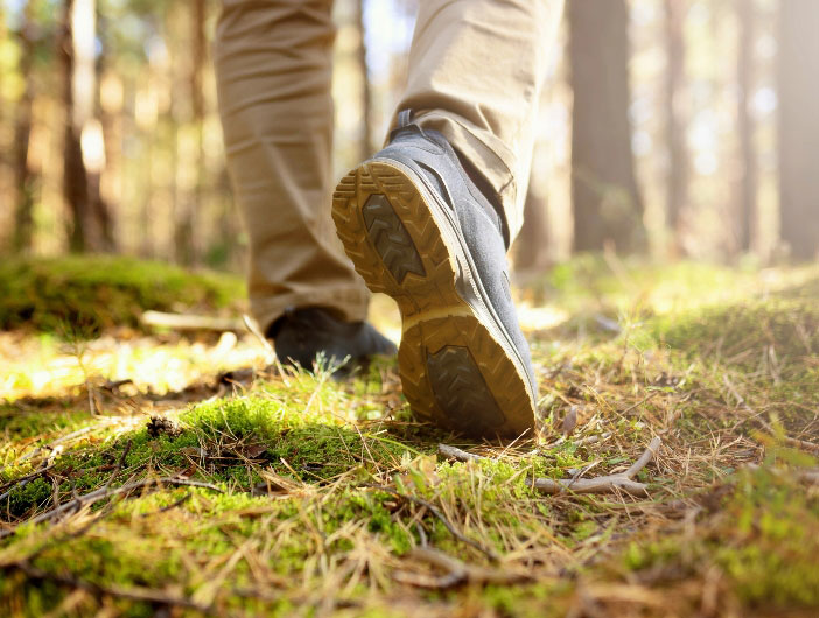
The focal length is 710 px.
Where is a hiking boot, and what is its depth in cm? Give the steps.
Pixel: (440, 283)
Edge pixels: (393, 132), (498, 435)
Apparent size = √((498 − 393)² + (435 − 132)²) = 321 px
Physical size ≈ 29.8 cm
Depth = focal length × physical size / apparent size = 710 × 29.8 / 321 = 65.9 cm
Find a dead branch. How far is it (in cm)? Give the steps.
Pixel: (578, 484)
Edge pixels: (438, 451), (645, 486)
Apparent size = √((645 − 438)² + (486 − 451)²) = 210 px
Physical size ≈ 17.3 cm
Depth = focal length × physical size / apparent size = 710 × 17.3 / 210 = 58.5 cm
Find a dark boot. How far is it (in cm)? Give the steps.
Pixel: (326, 339)
Edge pixels: (267, 332), (394, 348)
Apparent size = √((394 − 267)² + (348 − 332)²) = 128 px
Physical size ≈ 16.9 cm
Depth = focal length × physical size / apparent size = 710 × 16.9 / 128 = 93.7 cm
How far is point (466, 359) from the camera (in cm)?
66.1
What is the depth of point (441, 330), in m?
0.659
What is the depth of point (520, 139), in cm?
74.3
